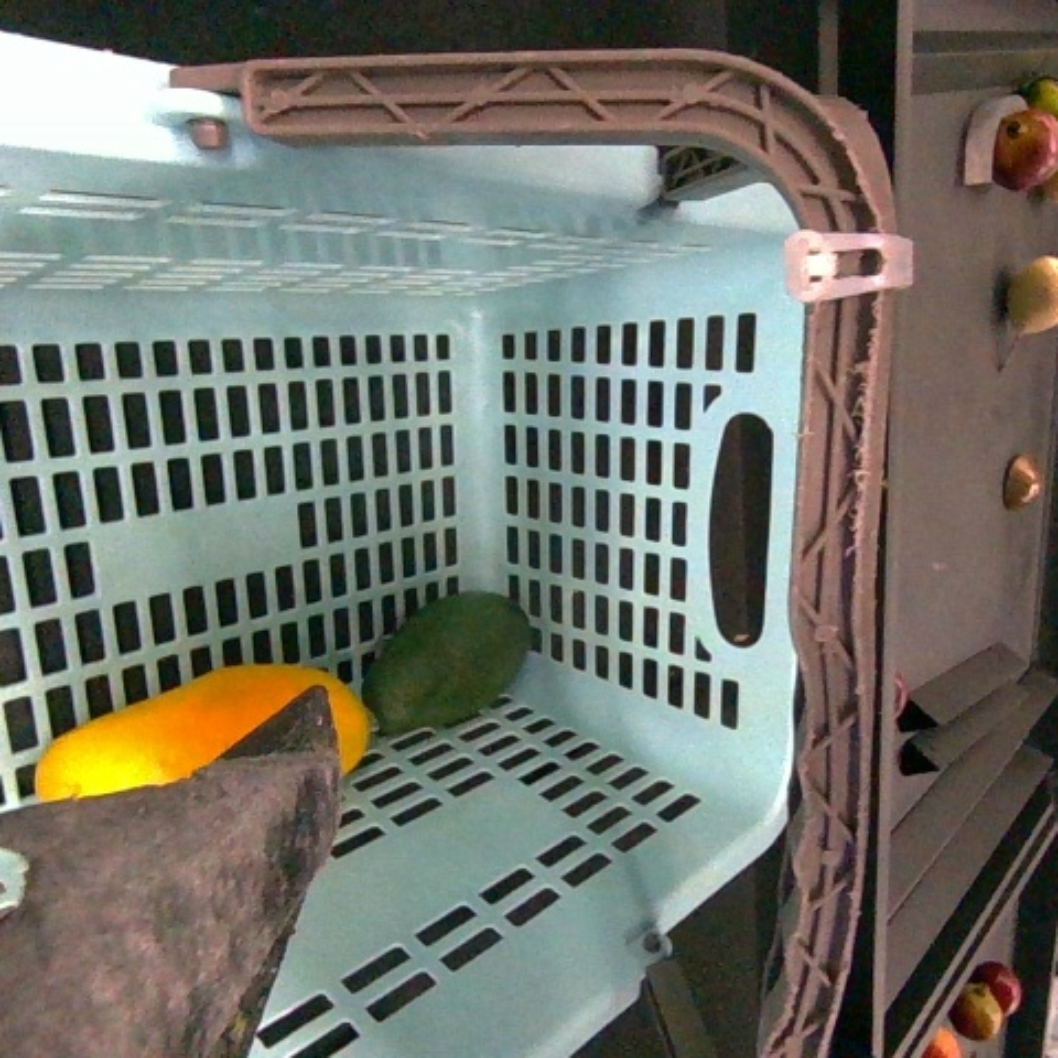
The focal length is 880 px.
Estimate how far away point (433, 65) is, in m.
0.15
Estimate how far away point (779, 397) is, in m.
0.36
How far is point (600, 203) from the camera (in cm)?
24.4
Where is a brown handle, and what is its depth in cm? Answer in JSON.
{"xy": [836, 441], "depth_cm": 15.6}
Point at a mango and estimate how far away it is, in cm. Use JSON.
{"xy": [184, 728], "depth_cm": 34.1}
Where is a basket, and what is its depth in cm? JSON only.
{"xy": [624, 422], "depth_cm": 41.5}
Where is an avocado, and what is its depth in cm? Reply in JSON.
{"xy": [448, 655], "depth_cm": 42.9}
